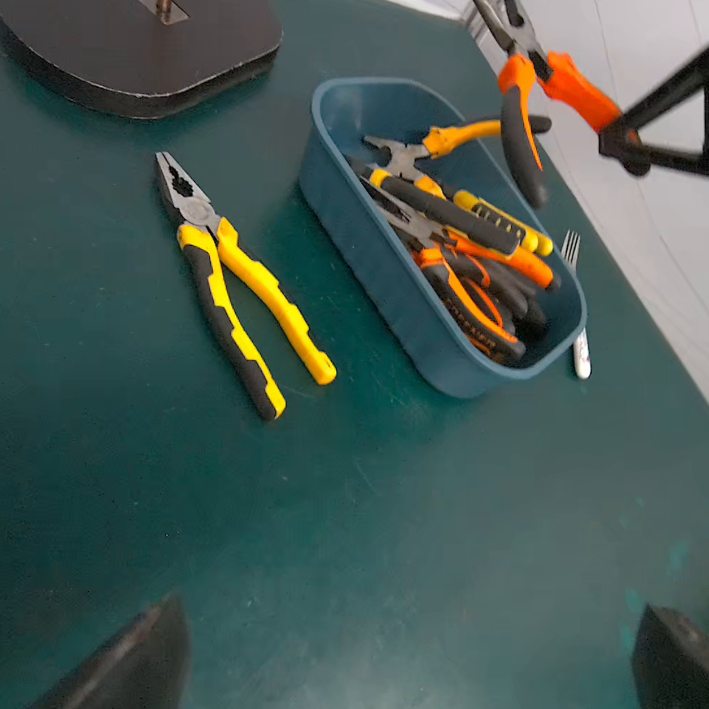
**Question:** Would you disagree or agree with calling it a mistake to say the orange-black pliers located at (x=531, y=66) is right of the gripper from the camera's view?
**Answer:** disagree

**Question:** Measured horizontally, which side edge of the photo is a longer distance from the orange-black pliers located at (x=531, y=66): left or right?
**Answer:** left

